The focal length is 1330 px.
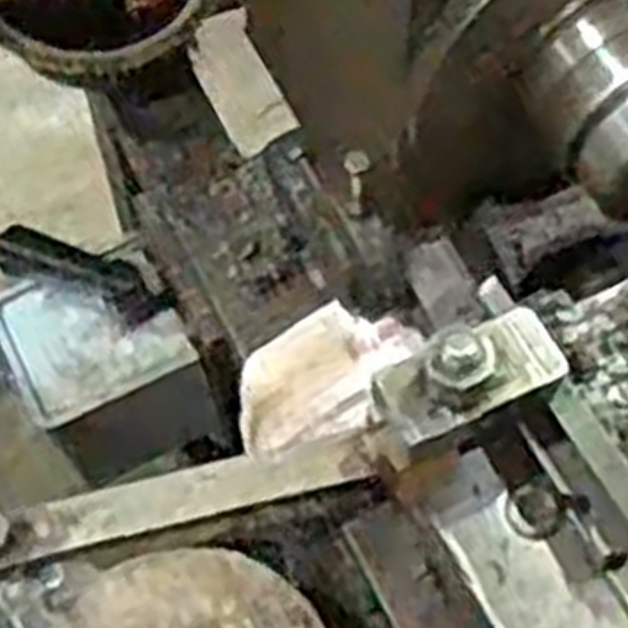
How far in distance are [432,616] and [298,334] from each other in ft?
0.785

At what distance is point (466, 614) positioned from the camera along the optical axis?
438 mm

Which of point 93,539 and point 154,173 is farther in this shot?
point 154,173

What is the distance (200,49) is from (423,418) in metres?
0.384

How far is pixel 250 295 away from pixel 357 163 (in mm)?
201

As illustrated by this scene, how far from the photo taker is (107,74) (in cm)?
71.4

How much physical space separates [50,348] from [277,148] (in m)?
0.165

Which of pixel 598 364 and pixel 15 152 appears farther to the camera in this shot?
pixel 15 152

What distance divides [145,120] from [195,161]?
0.118 feet

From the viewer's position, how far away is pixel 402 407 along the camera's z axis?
0.391m

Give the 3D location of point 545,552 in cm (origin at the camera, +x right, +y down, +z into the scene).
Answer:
(7.1, 7.3, 41.4)

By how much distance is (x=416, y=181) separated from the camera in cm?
53.4

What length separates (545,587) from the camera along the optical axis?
407 millimetres

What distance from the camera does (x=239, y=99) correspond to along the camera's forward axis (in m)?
0.726

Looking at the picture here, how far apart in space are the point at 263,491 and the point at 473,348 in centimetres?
10.8

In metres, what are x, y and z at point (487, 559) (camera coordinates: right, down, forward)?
(0.054, 0.075, 0.412)

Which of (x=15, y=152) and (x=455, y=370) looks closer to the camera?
(x=455, y=370)

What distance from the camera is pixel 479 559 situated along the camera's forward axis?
1.350ft

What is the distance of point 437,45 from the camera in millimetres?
432

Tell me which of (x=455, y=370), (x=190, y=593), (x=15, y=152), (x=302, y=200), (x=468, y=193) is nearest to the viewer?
(x=455, y=370)

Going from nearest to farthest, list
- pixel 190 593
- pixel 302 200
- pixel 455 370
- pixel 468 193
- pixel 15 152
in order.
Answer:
pixel 455 370
pixel 190 593
pixel 468 193
pixel 302 200
pixel 15 152

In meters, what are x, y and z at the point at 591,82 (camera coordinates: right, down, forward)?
(0.092, -0.077, 0.435)

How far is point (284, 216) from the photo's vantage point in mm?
700
